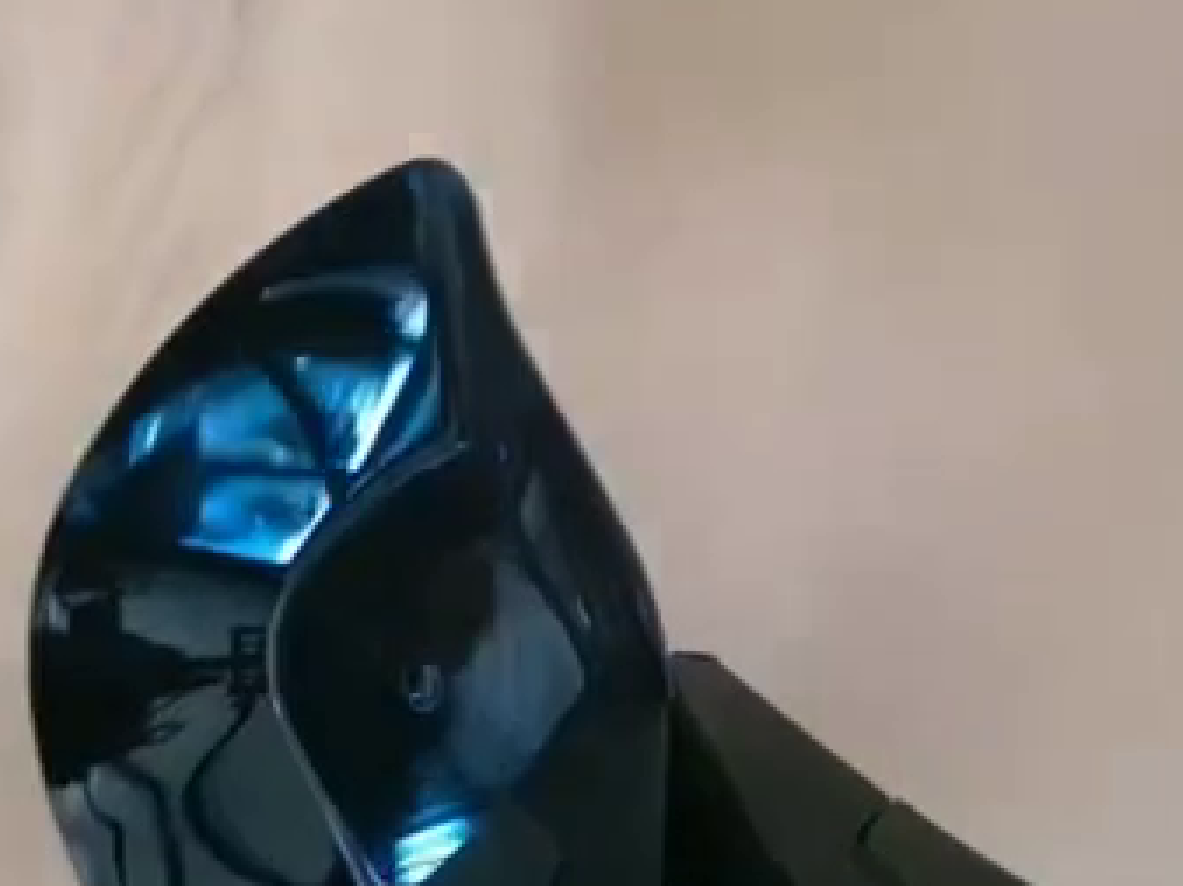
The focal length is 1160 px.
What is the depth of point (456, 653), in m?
0.104
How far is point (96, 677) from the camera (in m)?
0.108
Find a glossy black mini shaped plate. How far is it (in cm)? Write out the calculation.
Location: (351, 649)
Endpoints: (42, 553), (630, 546)
Span in pixels = √((630 - 42)² + (553 - 546)²) = 588 px
Actual span ≈ 5.5 cm
Depth = focal length · actual span / span in pixels = 1160 · 5.5 / 588 = 10.9 cm
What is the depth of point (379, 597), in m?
0.105
